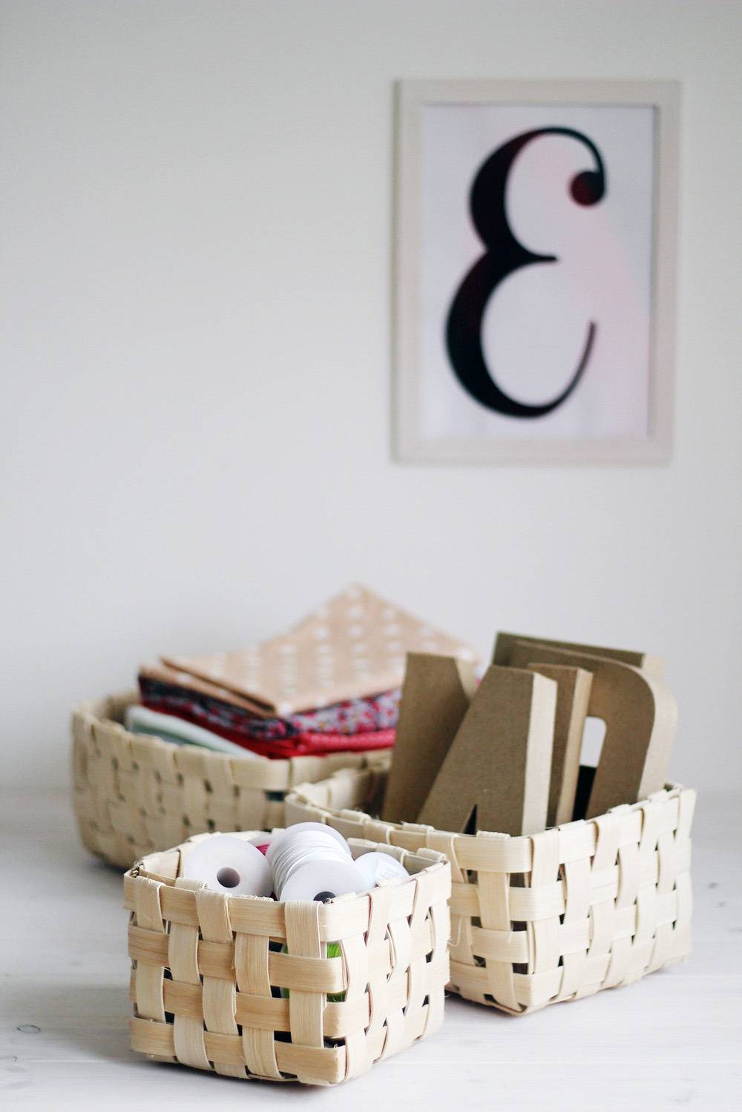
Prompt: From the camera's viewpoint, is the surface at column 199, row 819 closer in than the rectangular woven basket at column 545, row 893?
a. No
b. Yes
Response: a. No

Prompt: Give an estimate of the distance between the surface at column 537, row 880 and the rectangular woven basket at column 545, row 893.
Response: 11 mm

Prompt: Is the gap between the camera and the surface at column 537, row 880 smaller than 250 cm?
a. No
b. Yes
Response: b. Yes

